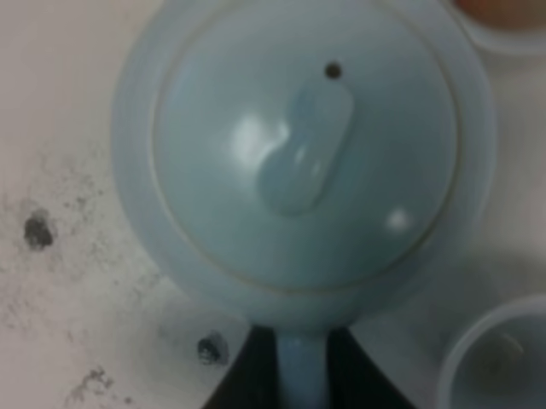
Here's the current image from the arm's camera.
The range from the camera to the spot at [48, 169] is 174 millimeters.
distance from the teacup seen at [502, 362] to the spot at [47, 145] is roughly 162 millimeters
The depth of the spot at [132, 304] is 173 millimeters.
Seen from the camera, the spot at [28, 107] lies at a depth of 175 millimeters.
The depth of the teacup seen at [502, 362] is 160 millimeters.
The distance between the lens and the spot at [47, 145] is 174 millimeters.
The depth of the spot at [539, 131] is 168 millimeters.
